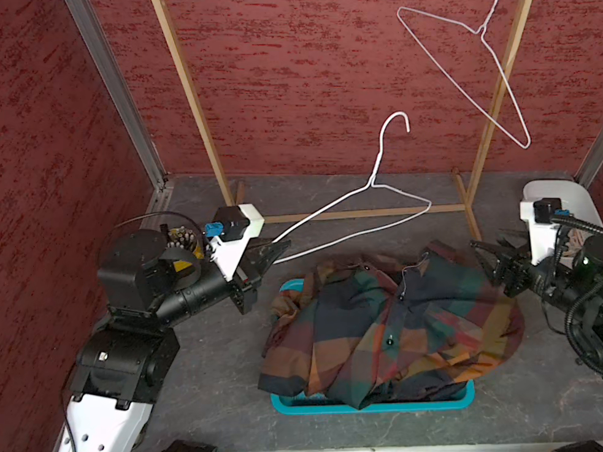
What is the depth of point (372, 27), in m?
0.921
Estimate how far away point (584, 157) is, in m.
1.211
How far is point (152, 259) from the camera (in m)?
0.449
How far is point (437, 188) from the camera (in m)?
1.209
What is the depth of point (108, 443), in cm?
41.3
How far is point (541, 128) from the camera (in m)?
1.133
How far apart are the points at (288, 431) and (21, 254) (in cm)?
55.8
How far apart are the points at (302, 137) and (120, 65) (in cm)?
44.6
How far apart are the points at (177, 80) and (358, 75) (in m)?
0.401
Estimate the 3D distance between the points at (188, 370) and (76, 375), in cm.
48.0
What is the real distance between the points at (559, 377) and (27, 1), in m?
1.206
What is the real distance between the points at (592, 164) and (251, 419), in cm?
105.2
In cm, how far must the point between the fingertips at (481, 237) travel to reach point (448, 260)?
9.2
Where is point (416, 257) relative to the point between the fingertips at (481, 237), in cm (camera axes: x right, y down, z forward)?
-9.2, 4.1, 9.7
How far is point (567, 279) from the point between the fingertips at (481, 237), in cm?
15.2
